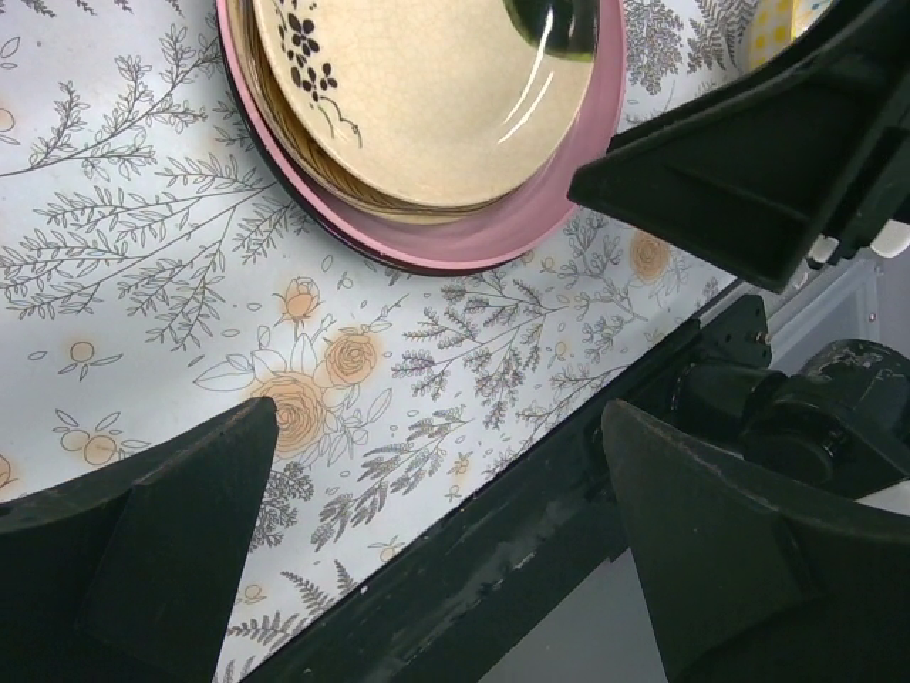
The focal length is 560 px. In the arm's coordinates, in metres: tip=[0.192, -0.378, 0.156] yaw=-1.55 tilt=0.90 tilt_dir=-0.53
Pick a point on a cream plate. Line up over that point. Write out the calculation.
Cream plate: pixel (428, 96)
Where the gripper would land: (286, 349)
Error right in the picture ≈ 0.050 m
Error up in the picture ≈ 0.110 m
Picture right, in the arm's axes = (cos(yaw), sin(yaw)) = (cos(-1.55), sin(-1.55)) = (0.021, -1.000)
Picture up, in the arm's axes = (-sin(yaw), cos(yaw)) = (1.000, 0.021)
Move = error right × picture right + error up × picture up = 0.050 × (0.021, -1.000) + 0.110 × (1.000, 0.021) = (0.111, -0.048) m
New position = tip + move = (0.192, -0.378) + (0.111, -0.048) = (0.303, -0.426) m
Length of the move = √(0.111² + (-0.048)²) = 0.121 m
Lined up already (within 0.02 m)? 0.121 ≥ 0.02, so no
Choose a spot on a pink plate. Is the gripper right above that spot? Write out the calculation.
Pink plate: pixel (491, 238)
Where the gripper would land: (286, 349)
Error right in the picture ≈ 0.089 m
Error up in the picture ≈ 0.052 m
Picture right, in the arm's axes = (cos(yaw), sin(yaw)) = (cos(-1.55), sin(-1.55)) = (0.021, -1.000)
Picture up, in the arm's axes = (-sin(yaw), cos(yaw)) = (1.000, 0.021)
Move = error right × picture right + error up × picture up = 0.089 × (0.021, -1.000) + 0.052 × (1.000, 0.021) = (0.054, -0.088) m
New position = tip + move = (0.192, -0.378) + (0.054, -0.088) = (0.246, -0.466) m
Length of the move = √(0.054² + (-0.088)²) = 0.103 m
Lined up (within 0.02 m)? 0.103 ≥ 0.02, so no
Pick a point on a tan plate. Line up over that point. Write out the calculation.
Tan plate: pixel (302, 148)
Where the gripper would land: (286, 349)
Error right in the picture ≈ -0.003 m
Error up in the picture ≈ 0.084 m
Picture right, in the arm's axes = (cos(yaw), sin(yaw)) = (cos(-1.55), sin(-1.55)) = (0.021, -1.000)
Picture up, in the arm's axes = (-sin(yaw), cos(yaw)) = (1.000, 0.021)
Move = error right × picture right + error up × picture up = -0.003 × (0.021, -1.000) + 0.084 × (1.000, 0.021) = (0.084, 0.005) m
New position = tip + move = (0.192, -0.378) + (0.084, 0.005) = (0.276, -0.373) m
Length of the move = √(0.084² + 0.005²) = 0.084 m
Lined up already (within 0.02 m)? 0.084 ≥ 0.02, so no
